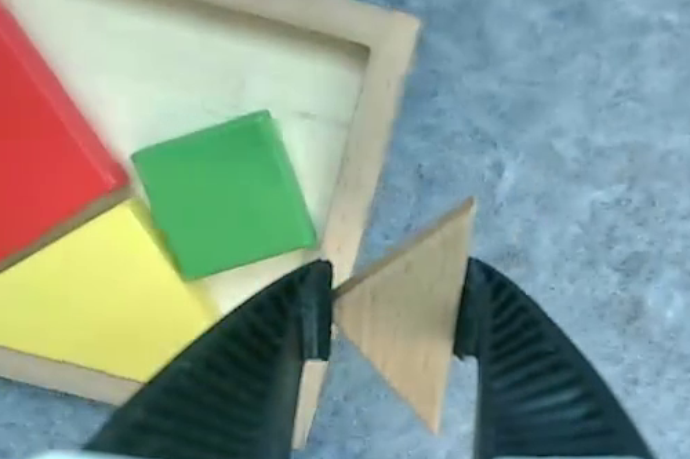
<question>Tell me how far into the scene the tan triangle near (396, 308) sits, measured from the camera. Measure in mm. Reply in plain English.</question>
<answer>From the viewpoint of this photo, the tan triangle near (396, 308) is 114 mm away.</answer>
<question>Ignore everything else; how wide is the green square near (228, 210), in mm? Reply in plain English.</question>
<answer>The breadth of the green square near (228, 210) is about 36 mm.</answer>
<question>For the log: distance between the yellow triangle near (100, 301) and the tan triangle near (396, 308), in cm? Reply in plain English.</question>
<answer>The real-world distance between the yellow triangle near (100, 301) and the tan triangle near (396, 308) is approximately 8.8 cm.</answer>
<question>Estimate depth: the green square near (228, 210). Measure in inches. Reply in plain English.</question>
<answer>The green square near (228, 210) has a depth from the camera of 6.0 in.</answer>
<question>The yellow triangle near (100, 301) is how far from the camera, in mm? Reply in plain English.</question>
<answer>The camera is separated from the yellow triangle near (100, 301) by 160 mm.</answer>
